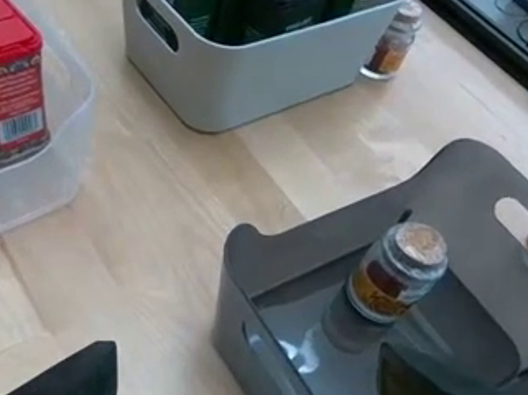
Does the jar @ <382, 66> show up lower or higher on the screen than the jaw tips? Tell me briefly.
In the picture, the jar @ <382, 66> appears higher than the jaw tips.
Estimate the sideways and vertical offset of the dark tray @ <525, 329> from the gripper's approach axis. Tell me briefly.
Go 191 mm to the right and 93 mm down.
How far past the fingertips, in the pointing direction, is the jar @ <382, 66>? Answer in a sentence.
Projected onto the approach axis, the distance from the fingertips to the jar @ <382, 66> comes to 399 mm.
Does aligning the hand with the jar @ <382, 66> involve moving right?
yes
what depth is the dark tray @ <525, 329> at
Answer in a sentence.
The camera is separated from the dark tray @ <525, 329> by 327 mm.
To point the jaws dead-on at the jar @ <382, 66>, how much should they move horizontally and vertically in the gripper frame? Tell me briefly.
It's 148 mm to the right and 59 mm up.
